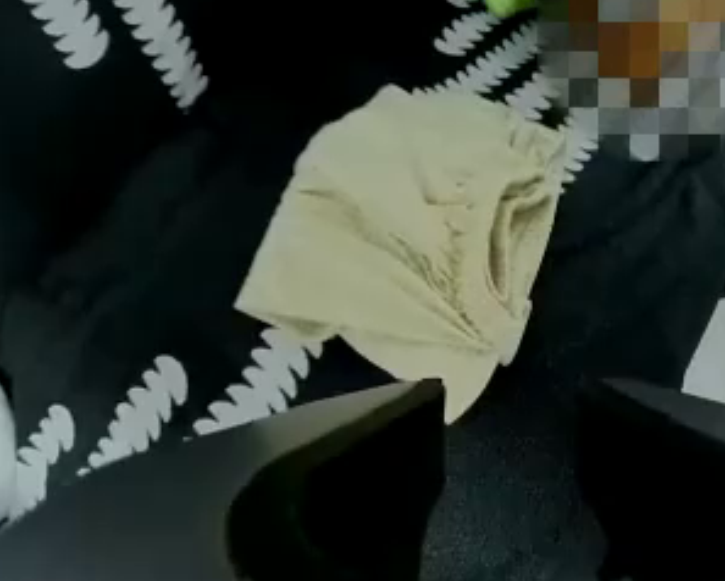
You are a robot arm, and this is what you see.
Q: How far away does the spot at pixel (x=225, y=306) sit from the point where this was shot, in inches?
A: roughly 12.7 in
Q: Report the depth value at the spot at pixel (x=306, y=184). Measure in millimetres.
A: roughly 248 mm
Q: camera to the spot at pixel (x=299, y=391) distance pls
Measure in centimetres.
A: roughly 28.8 cm
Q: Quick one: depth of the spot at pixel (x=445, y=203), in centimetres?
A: roughly 24.6 cm
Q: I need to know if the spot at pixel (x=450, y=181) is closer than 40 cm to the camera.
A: yes
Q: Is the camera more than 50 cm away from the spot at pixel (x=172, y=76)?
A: no
